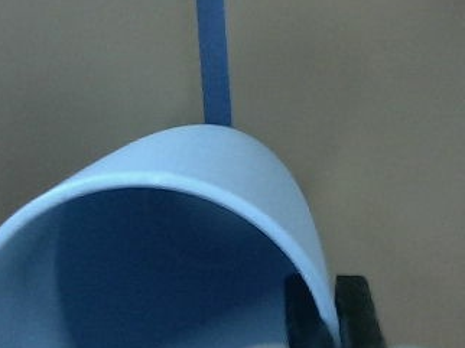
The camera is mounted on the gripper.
What is the depth gap between the gripper fingertips and the cup at column 145, row 267, along the approach direction only? A rough figure will do.
=> The gripper's remaining advance to be level with the cup at column 145, row 267 is 6 centimetres.
